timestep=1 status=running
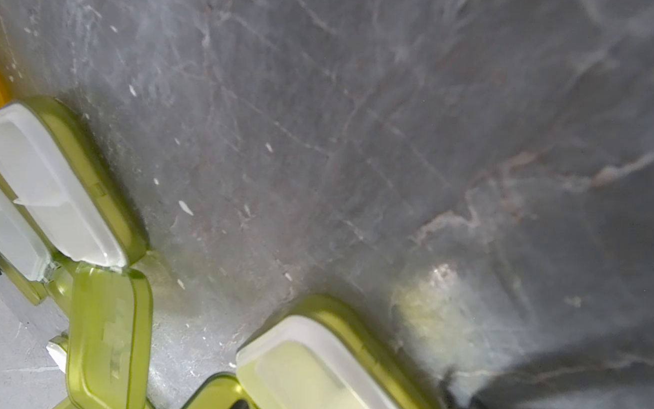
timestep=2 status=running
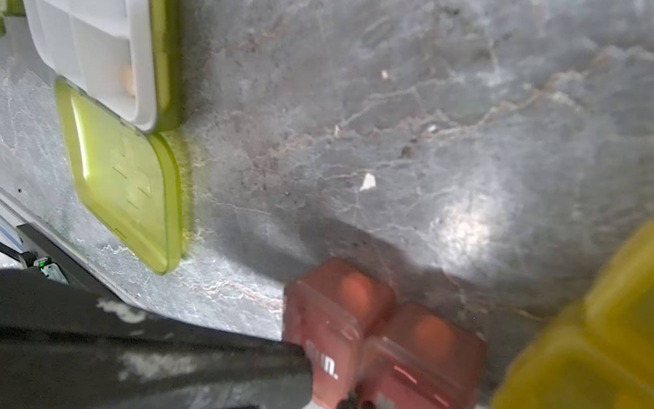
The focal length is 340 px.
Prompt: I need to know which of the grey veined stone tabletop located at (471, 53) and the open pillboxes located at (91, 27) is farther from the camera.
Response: The open pillboxes is the farther one.

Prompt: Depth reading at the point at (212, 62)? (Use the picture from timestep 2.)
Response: Roughly 128 millimeters from the viewpoint.

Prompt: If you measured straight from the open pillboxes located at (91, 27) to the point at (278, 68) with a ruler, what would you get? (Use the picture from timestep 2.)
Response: 79 millimeters or so.

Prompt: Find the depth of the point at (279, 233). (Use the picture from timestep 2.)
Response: About 132 millimeters from the camera.

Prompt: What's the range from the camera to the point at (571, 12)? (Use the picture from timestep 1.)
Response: Maybe 45 millimeters.

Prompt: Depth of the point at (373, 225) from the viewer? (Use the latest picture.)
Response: About 103 millimeters from the camera.

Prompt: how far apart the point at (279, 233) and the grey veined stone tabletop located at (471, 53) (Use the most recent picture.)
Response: About 88 millimeters.

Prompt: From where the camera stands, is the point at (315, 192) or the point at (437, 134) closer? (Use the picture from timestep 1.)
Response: The point at (437, 134) sits closer.

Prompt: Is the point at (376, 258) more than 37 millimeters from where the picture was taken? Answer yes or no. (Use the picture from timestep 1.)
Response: yes

